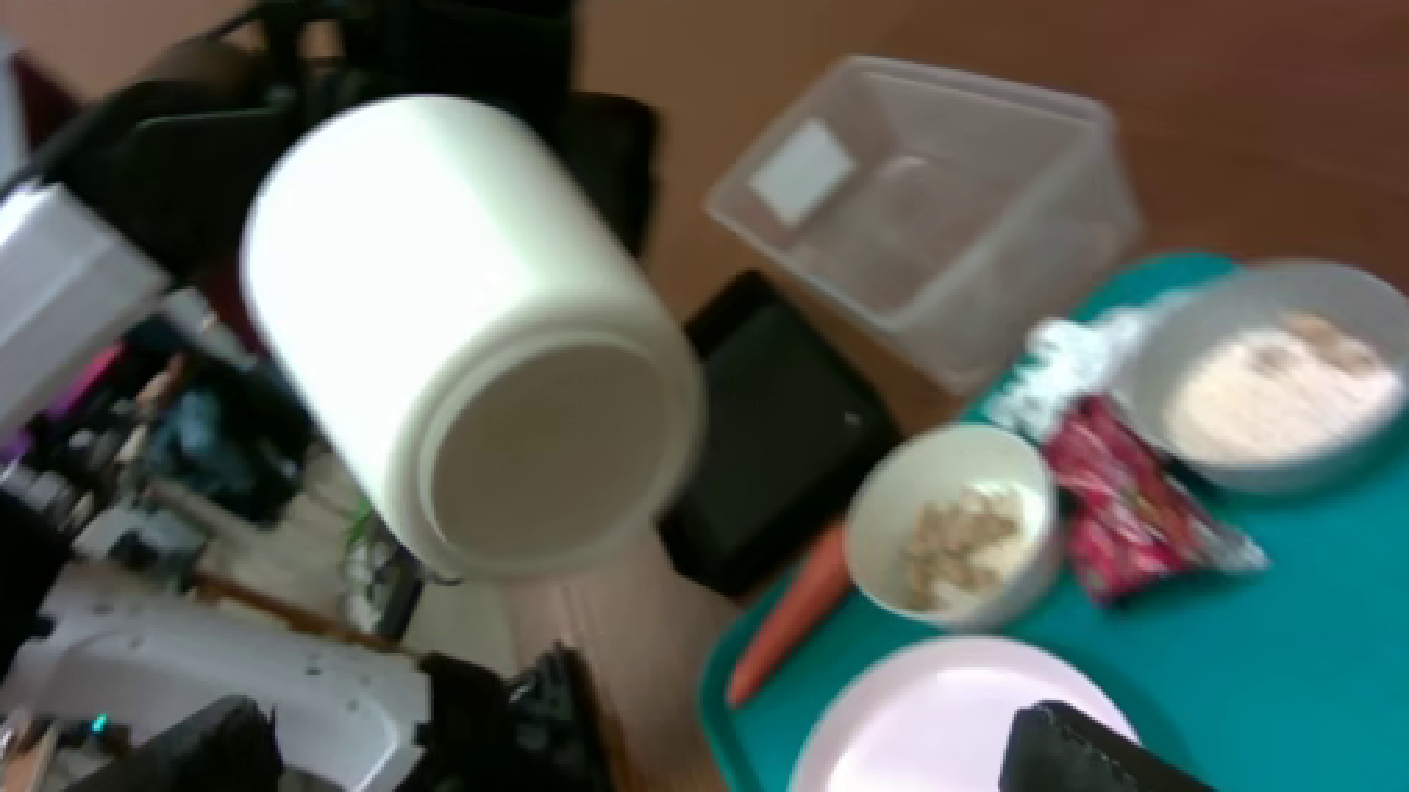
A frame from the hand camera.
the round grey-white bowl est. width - 5 in
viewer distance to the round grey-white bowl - 18 in
